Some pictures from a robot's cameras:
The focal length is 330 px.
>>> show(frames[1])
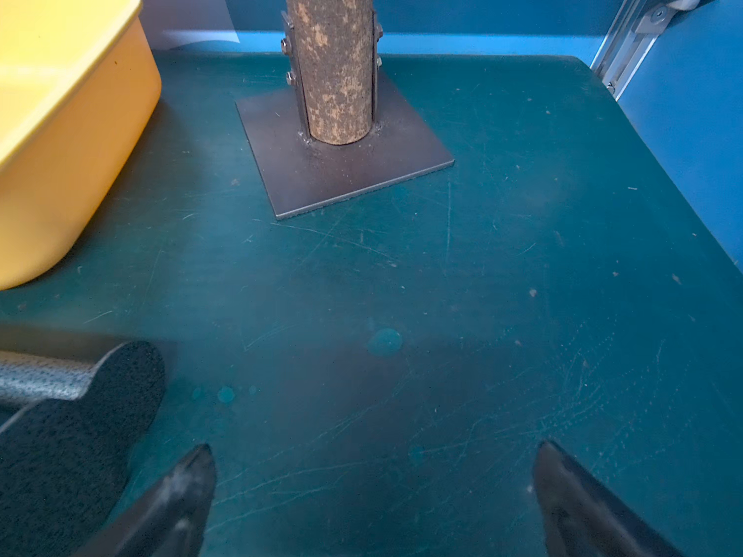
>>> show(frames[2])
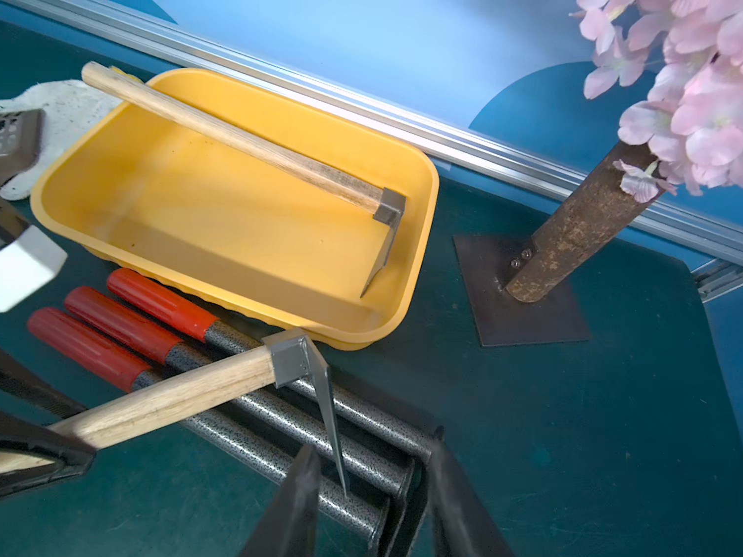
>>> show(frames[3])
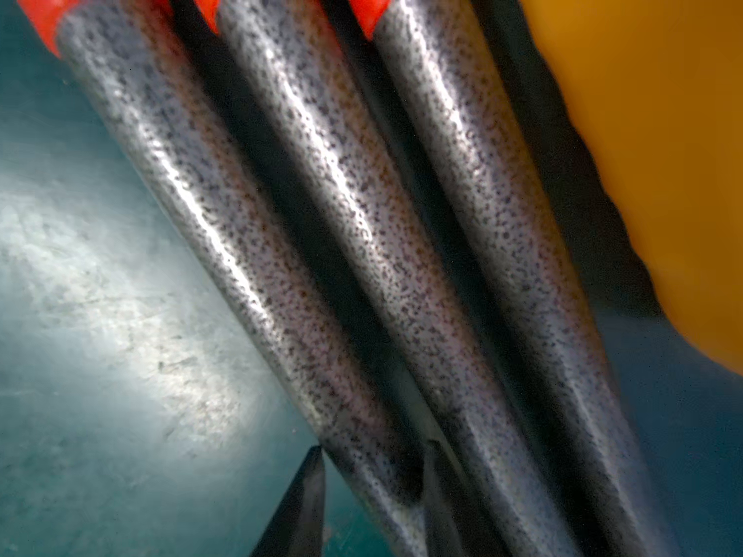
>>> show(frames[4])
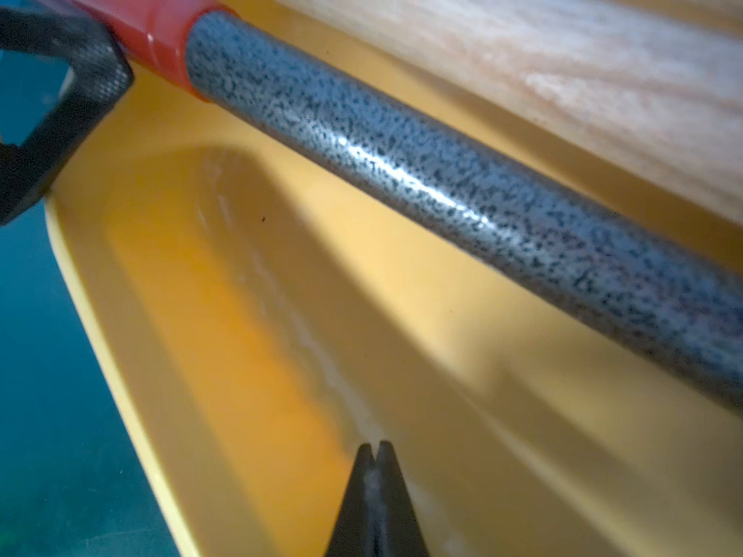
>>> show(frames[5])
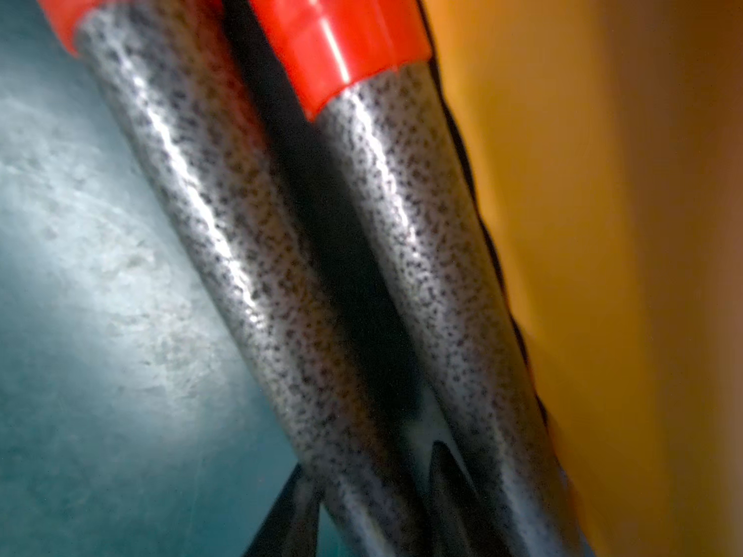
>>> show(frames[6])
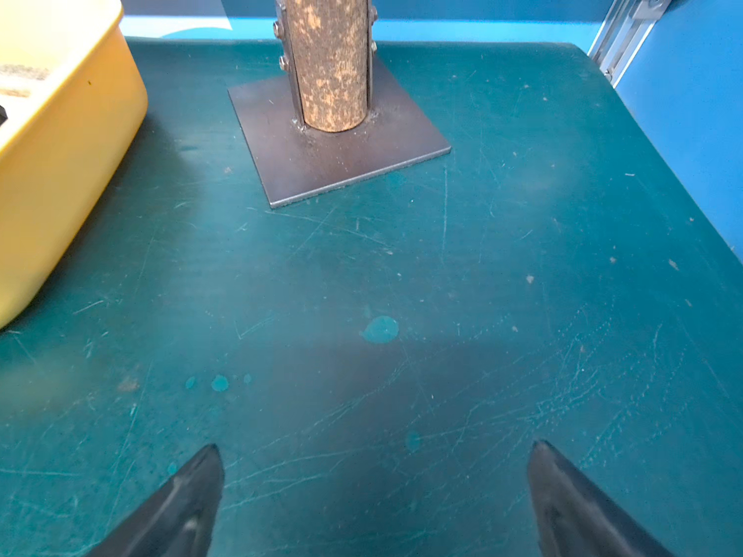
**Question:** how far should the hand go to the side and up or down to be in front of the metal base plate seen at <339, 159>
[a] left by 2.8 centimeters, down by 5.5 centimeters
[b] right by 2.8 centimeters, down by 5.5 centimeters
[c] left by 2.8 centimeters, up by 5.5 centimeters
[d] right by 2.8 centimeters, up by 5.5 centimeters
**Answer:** [c] left by 2.8 centimeters, up by 5.5 centimeters

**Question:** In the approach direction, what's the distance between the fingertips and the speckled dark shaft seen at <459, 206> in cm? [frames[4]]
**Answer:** 1.1 centimeters

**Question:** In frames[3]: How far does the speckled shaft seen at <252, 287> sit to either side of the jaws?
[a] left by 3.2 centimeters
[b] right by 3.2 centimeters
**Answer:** [a] left by 3.2 centimeters

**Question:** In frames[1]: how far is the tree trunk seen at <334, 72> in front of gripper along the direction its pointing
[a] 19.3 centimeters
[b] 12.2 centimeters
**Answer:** [a] 19.3 centimeters

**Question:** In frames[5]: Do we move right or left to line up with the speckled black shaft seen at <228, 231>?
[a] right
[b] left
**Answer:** [b] left

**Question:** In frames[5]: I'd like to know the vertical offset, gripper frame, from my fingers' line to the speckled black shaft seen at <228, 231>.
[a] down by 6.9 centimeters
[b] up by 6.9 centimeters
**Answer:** [b] up by 6.9 centimeters

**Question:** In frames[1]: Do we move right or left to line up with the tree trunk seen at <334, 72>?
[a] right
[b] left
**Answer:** [b] left

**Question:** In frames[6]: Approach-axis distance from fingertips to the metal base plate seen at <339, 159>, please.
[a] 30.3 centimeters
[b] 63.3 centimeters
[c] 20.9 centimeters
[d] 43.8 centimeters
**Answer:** [c] 20.9 centimeters

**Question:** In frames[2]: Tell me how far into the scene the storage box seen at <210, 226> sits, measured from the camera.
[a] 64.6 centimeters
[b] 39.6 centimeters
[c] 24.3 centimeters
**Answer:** [b] 39.6 centimeters

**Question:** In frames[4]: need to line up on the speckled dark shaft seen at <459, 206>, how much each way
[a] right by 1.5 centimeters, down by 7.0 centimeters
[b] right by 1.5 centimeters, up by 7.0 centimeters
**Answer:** [b] right by 1.5 centimeters, up by 7.0 centimeters

